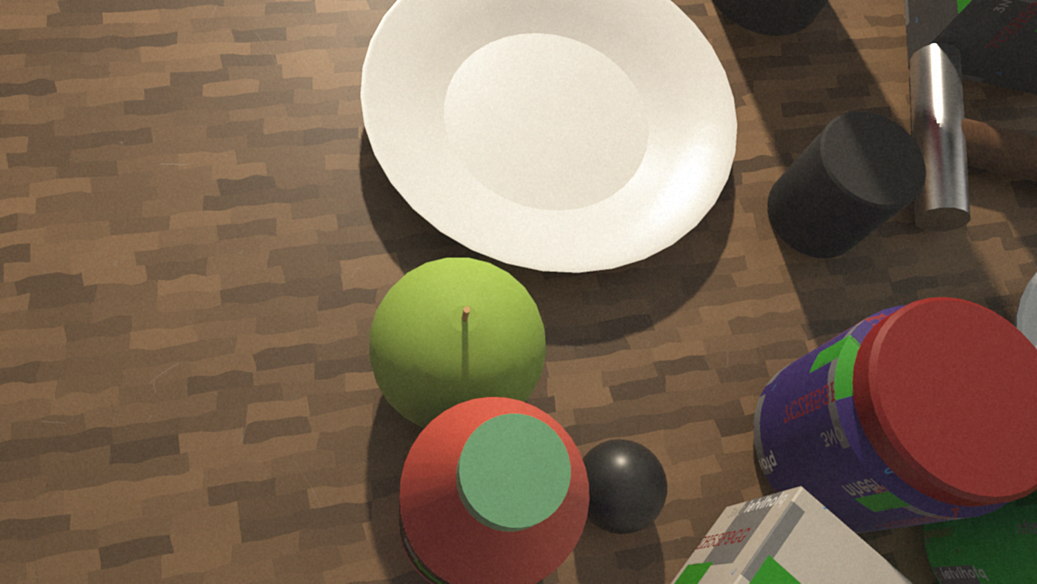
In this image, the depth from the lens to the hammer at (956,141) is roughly 16.7 inches.
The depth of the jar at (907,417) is 10.9 inches.
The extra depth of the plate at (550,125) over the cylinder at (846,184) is 2.2 inches.
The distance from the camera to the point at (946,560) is 13.6 inches.
